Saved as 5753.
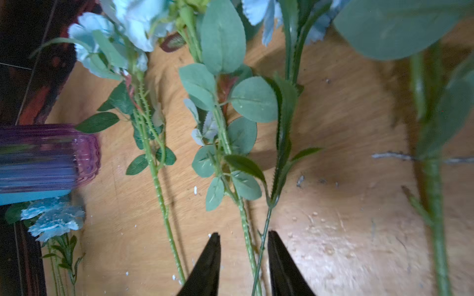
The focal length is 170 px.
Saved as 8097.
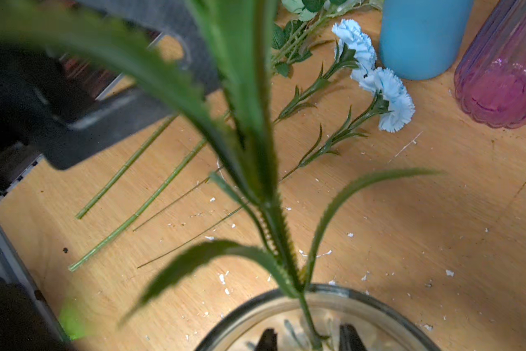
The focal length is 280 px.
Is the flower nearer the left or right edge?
Right

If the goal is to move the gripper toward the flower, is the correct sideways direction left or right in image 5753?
Left

